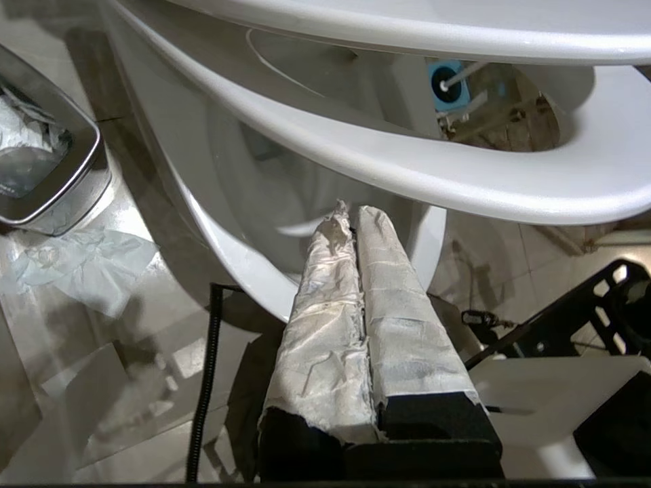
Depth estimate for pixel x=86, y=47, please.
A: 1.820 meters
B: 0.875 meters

B

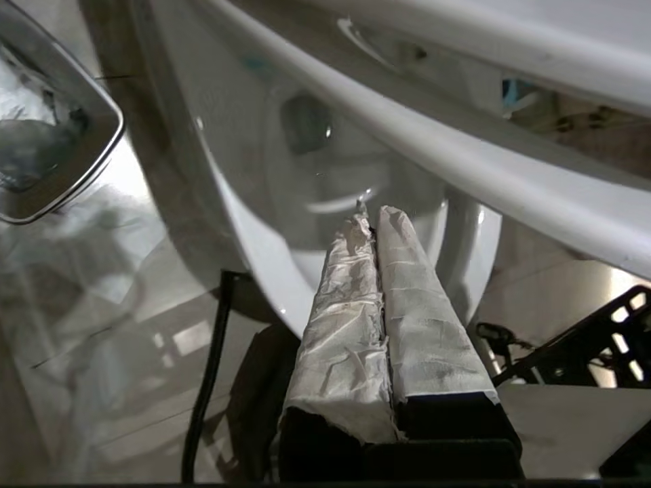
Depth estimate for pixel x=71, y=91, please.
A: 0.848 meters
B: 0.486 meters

B

